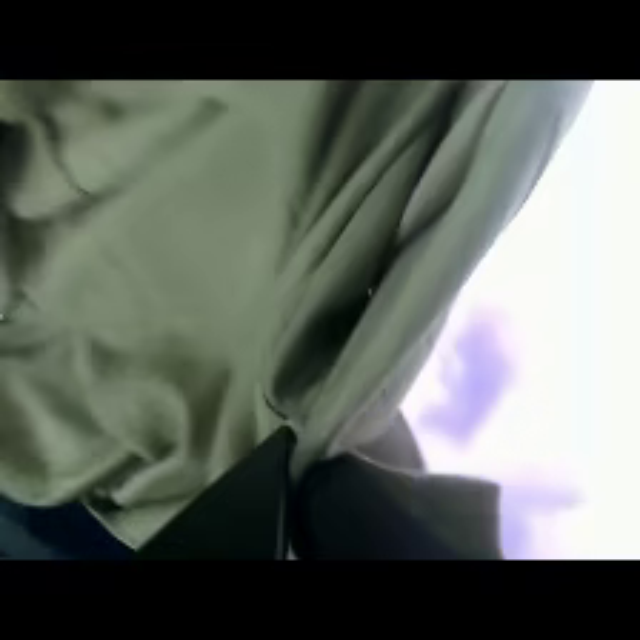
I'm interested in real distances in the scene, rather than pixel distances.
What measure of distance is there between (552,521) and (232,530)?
200 mm

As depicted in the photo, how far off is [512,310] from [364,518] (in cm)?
17.2

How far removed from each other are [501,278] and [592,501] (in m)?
0.095

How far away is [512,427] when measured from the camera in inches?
10.55

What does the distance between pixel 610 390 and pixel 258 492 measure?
0.176 metres

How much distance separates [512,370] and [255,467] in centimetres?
16.3

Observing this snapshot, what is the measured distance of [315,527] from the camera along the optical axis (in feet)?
0.373

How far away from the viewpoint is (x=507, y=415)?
0.269 meters

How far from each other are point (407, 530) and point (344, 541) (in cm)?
1.1

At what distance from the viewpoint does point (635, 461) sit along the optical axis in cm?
24.6

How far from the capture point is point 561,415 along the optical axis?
0.839 ft

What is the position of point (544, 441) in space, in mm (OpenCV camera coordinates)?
(106, 34, 261)

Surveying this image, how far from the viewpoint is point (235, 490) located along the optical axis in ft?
0.404

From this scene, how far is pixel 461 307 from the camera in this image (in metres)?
0.271

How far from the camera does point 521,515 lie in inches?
10.69

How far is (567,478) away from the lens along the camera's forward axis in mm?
259

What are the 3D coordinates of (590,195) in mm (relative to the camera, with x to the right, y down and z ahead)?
(111, -57, 234)

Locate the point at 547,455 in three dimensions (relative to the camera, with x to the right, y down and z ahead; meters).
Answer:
(0.107, 0.040, 0.262)
